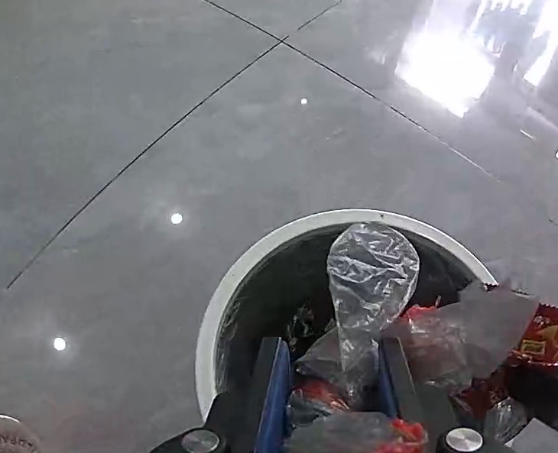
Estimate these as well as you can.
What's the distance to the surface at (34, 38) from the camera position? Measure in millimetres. 829
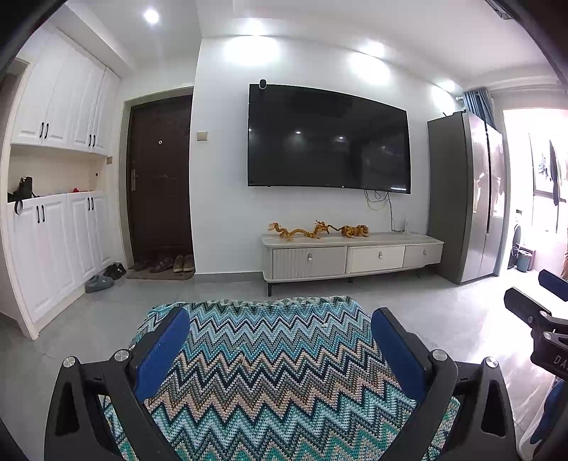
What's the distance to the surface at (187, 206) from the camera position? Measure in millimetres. 2405
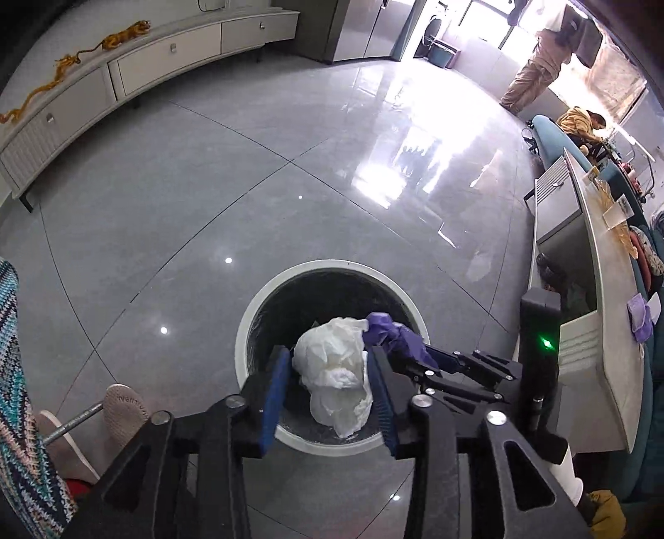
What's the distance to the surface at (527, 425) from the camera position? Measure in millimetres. 105
